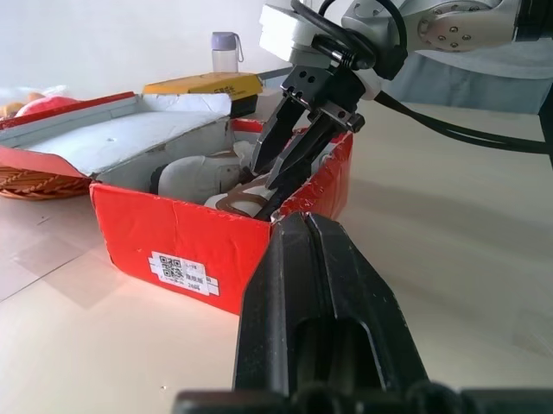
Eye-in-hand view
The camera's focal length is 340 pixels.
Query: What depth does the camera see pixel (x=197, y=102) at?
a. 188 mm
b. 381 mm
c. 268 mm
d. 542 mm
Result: b.
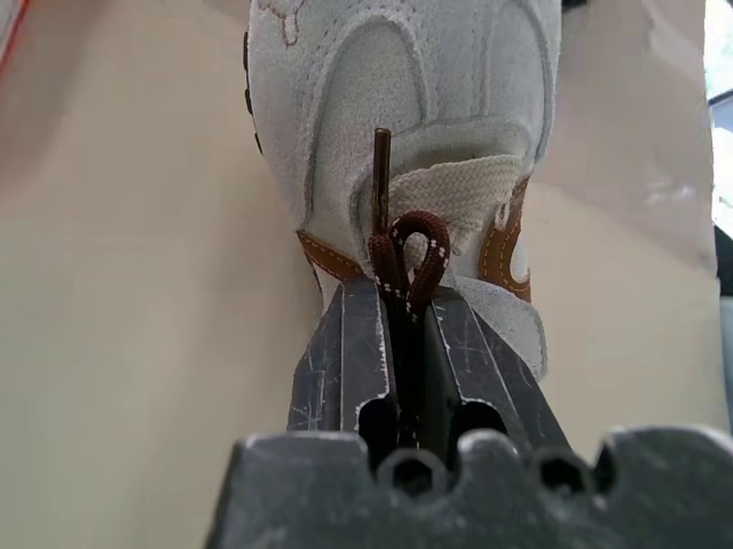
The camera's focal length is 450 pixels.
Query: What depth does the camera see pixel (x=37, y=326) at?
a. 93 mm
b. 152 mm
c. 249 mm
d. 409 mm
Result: b.
